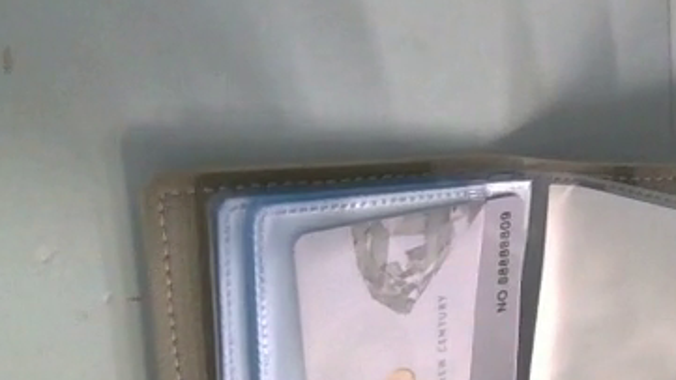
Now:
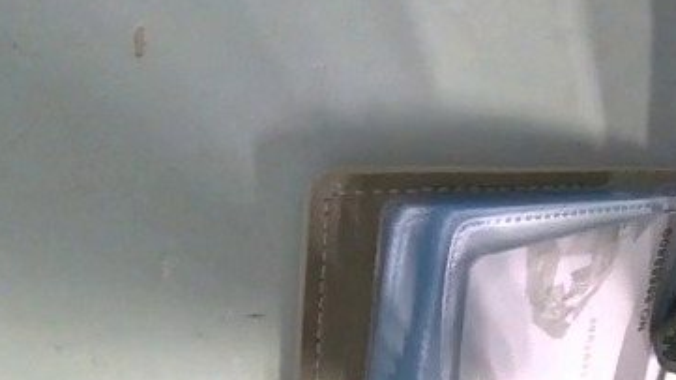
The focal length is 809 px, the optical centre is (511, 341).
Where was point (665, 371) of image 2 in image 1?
[536, 348]
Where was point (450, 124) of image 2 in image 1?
[300, 124]
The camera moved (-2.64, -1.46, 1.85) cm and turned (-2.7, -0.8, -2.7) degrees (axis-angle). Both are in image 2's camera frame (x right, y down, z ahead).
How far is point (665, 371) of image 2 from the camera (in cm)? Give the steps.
Same point in image 1: (536, 348)
Lens distortion: small
With the camera's turn undone = (536, 348) rotated by (2.7, 0.8, 2.7) degrees = (548, 311)
Disparity in x = 548 - 665 = -117 px
Pixels from centre = 548 - 511 = 37 px
Depth = (focal length · move right - pixels from centre · move ahead) / disparity = (809 · (-2.64) - 37 · 1.85) / (-117) = (-2135.76 - 68.45) / (-117) = -2204.21 / (-117) = 18.8 cm
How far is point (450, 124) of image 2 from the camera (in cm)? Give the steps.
Same point in image 1: (300, 124)
Lens distortion: small
With the camera's turn undone = (300, 124) rotated by (2.7, 0.8, 2.7) degrees = (321, 74)
Disparity in x = 321 - 450 = -129 px
Pixels from centre = 321 - 511 = -190 px
Depth = (focal length · move right - pixels from centre · move ahead) / disparity = (809 · (-2.64) - (-190) · 1.85) / (-129) = (-2135.76 - (-351.5)) / (-129) = -1784.26 / (-129) = 13.8 cm
